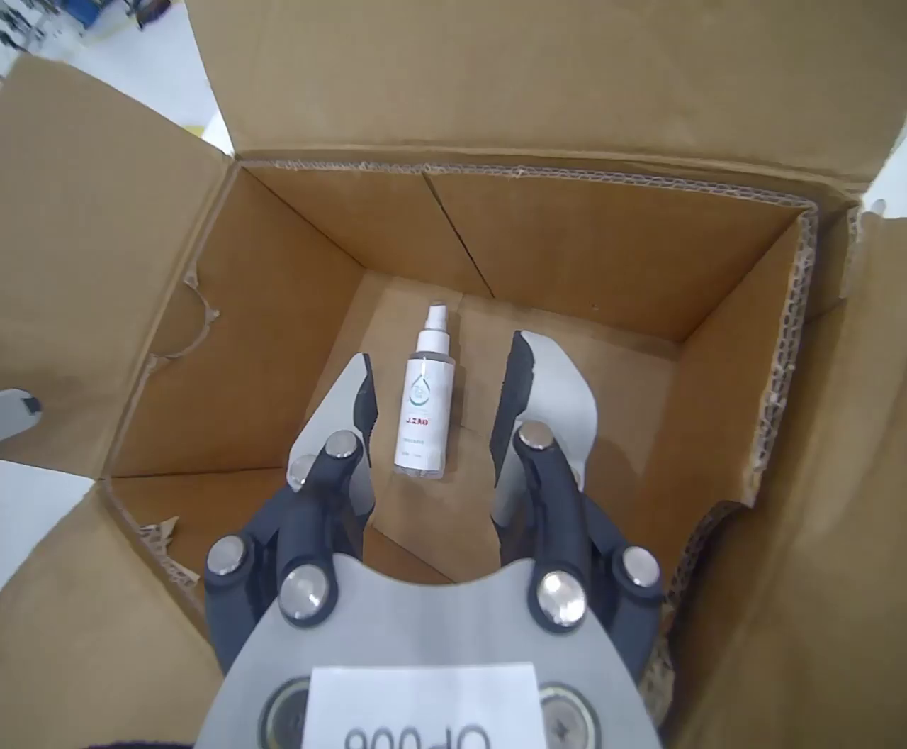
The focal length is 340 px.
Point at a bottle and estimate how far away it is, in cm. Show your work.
Position in the image: (420, 433)
Opposite edges: (404, 387), (451, 393)
Size in pixels = √((451 - 404)² + (393 - 387)²) = 47 px
Physical size ≈ 3.6 cm
Depth = focal length · physical size / size in pixels = 340 · 3.6 / 47 = 26.0 cm
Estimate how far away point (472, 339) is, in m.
0.29
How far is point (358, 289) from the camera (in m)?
0.35
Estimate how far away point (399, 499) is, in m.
0.28
